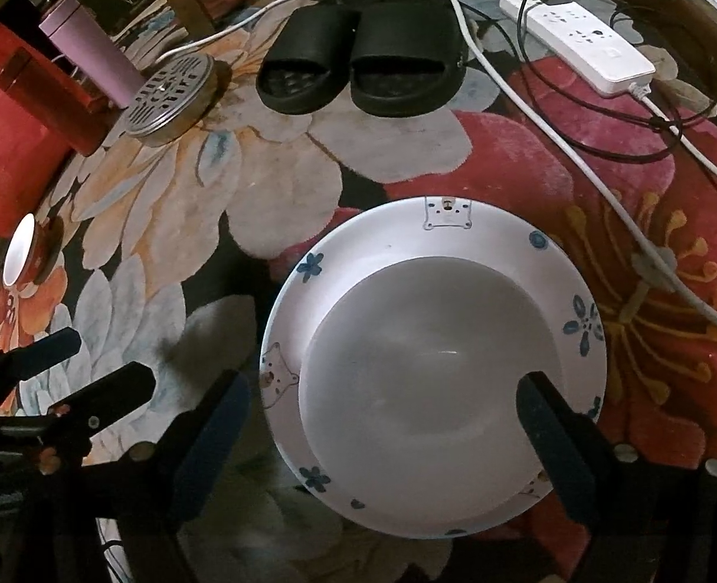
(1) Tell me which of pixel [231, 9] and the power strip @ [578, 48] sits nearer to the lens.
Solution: power strip @ [578, 48]
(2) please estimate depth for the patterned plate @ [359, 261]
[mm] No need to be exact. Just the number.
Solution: 219
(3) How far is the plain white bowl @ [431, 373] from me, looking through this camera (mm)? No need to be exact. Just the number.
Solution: 207
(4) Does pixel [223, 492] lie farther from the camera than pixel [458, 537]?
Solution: Yes.
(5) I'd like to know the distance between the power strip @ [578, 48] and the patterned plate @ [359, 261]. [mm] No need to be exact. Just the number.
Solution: 304
